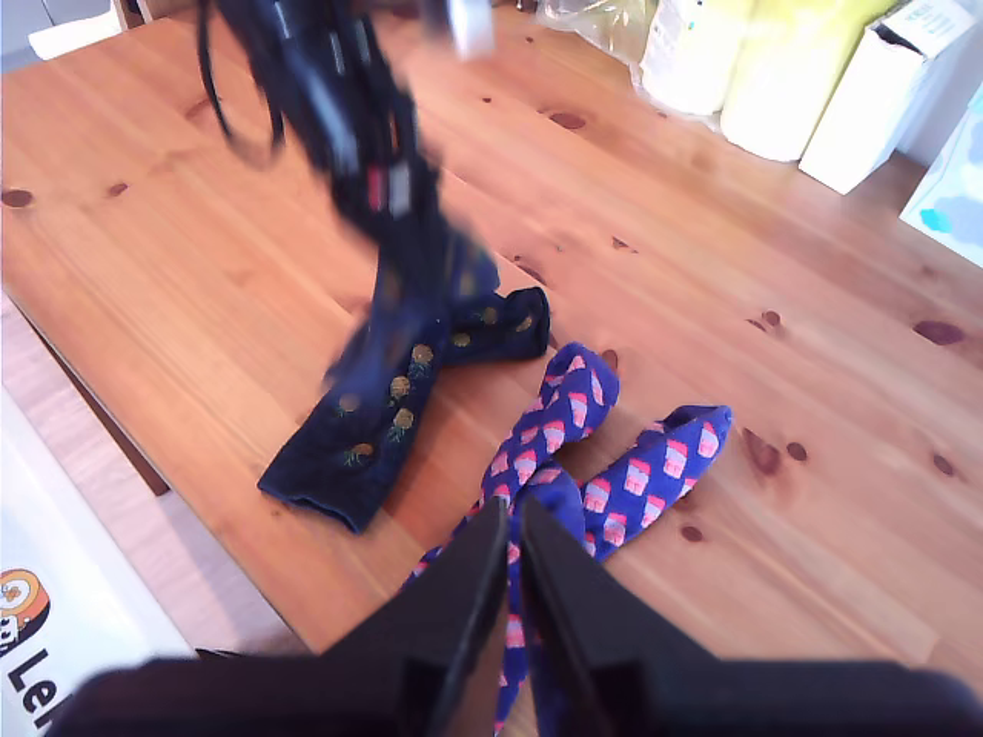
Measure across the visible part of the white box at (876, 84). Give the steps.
Real size ~ 6.3 cm
Opposite edges: (849, 66), (909, 105)
Size in pixels = sqrt((909 - 849)**2 + (105 - 66)**2) = 72 px
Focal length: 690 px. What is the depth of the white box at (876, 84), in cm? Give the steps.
Distance from the camera = focal length * real size / size in pixels = 690 * 6.3 / 72 = 60.4 cm
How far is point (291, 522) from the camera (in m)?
0.452
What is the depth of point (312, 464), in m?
0.458
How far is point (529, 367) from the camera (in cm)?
53.8
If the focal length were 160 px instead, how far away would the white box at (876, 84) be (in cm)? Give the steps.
Distance from the camera = focal length * real size / size in pixels = 160 * 6.3 / 72 = 14.0 cm
